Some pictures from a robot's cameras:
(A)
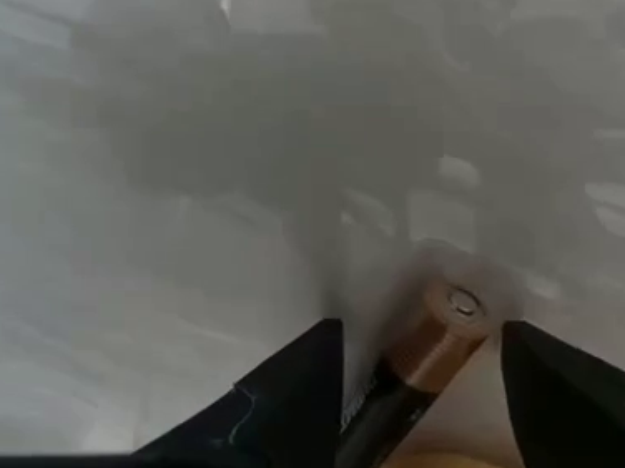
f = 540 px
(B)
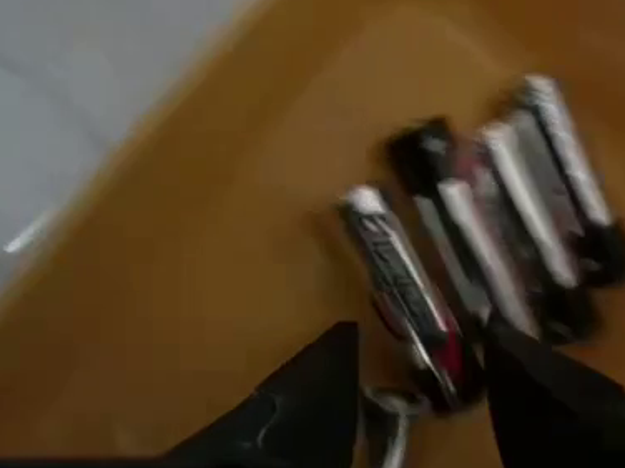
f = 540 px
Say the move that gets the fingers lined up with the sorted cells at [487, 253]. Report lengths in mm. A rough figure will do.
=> 13 mm to the right, 17 mm up.
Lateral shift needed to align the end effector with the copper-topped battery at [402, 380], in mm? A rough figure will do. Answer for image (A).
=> 4 mm to the left.
